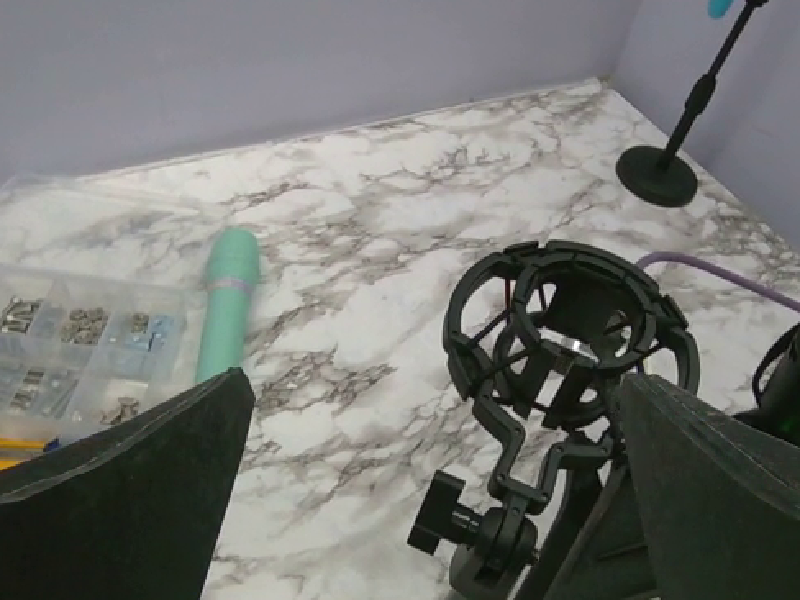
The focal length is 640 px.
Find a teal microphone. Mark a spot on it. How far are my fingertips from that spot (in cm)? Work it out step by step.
Where the fingertips would meet: pixel (439, 392), depth ≈ 14.9 cm
Teal microphone: pixel (235, 254), depth ≈ 56.3 cm
Ahead = object depth − fingertip depth = 56.3 − 14.9 = 41.4 cm
Right of the fingertips ≈ -19.7 cm
Down from the fingertips ≈ -6.8 cm
Distance = √(ahead² + right² + down²) = √(41.4² + (-19.7)² + (-6.8)²) = 46.3 cm
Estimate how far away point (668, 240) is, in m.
0.78
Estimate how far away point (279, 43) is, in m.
0.66
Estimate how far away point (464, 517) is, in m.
0.18
